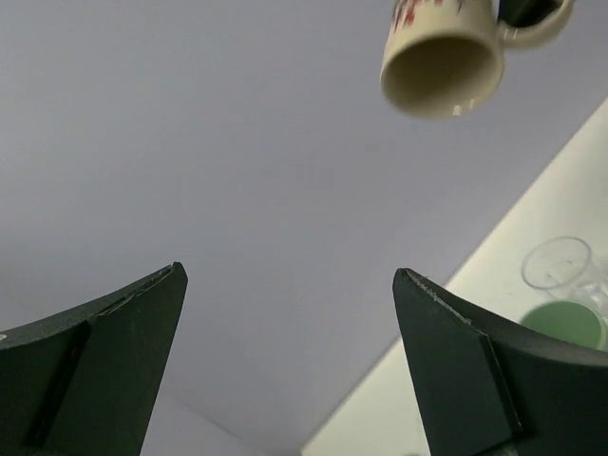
To line the gripper up with the green tumbler, it needs to move 284 millimetres to the right.
The forward offset of the green tumbler from the gripper's fingertips along the tool axis is 98 millimetres.
